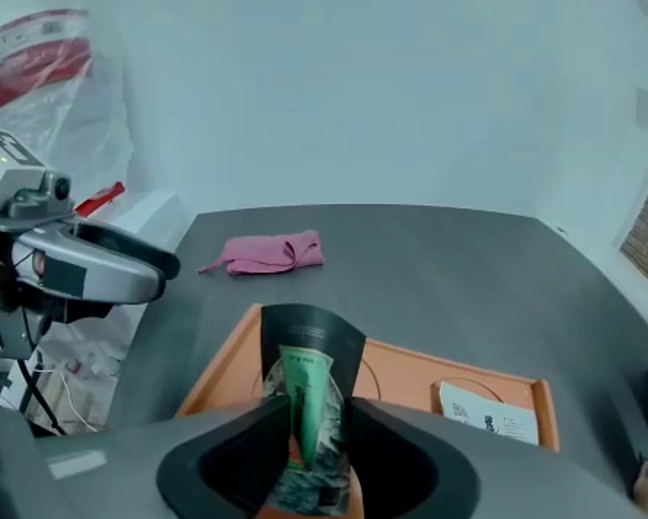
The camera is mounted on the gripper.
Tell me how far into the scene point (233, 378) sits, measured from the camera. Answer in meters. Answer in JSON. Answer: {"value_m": 0.122}
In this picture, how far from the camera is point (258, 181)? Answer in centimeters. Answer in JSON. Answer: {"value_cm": 48.9}
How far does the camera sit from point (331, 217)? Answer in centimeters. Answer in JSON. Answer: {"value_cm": 48.0}
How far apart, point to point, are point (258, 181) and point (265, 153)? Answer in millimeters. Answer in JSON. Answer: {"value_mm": 64}
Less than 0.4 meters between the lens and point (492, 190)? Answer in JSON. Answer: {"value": false}
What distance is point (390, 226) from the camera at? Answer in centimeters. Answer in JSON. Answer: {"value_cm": 46.1}
